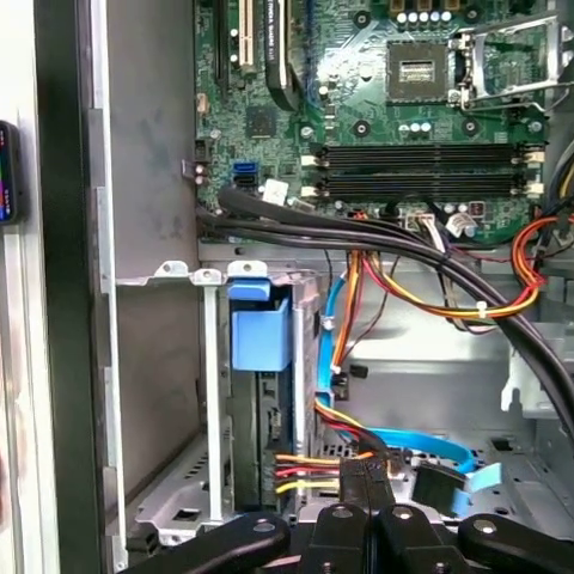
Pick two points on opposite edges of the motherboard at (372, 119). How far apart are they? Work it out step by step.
Physical size ~ 24.3 cm
Endpoints: (198, 118), (545, 121)
Size in the image = sqrt((545 - 198)**2 + (121 - 118)**2) = 347 px
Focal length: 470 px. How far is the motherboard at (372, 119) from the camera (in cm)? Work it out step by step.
Depth = focal length * physical size / size in the image = 470 * 24.3 / 347 = 32.9 cm
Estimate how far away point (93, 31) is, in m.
0.19
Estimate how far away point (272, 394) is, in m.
0.21
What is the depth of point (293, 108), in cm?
30.2
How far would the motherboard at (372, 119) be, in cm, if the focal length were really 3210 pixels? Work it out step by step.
Depth = focal length * physical size / size in the image = 3210 * 24.3 / 347 = 224.8 cm
